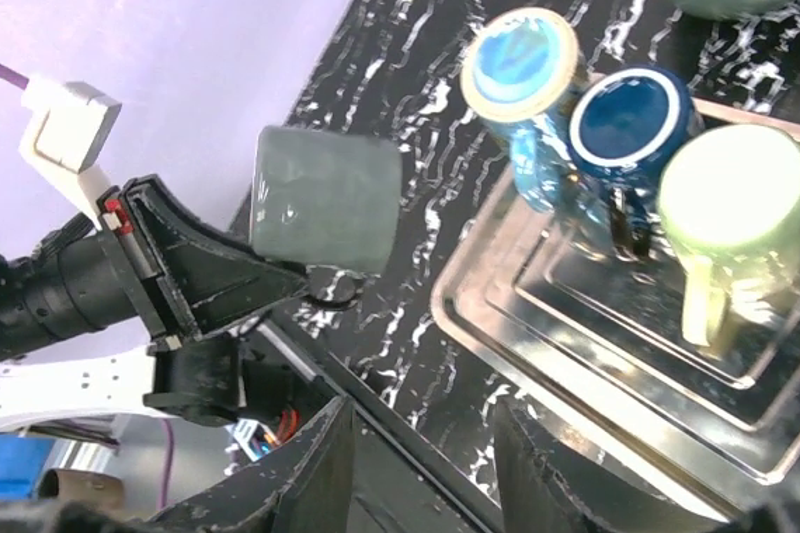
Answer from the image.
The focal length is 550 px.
The dark blue mug at <636, 117> lies roughly 0.30 m from the fingertips.
To bring the tool in line with the metal tray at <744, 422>, nudge it right.
Along the gripper's pointing direction, the metal tray lies ahead of the fingertips by 0.11 m.
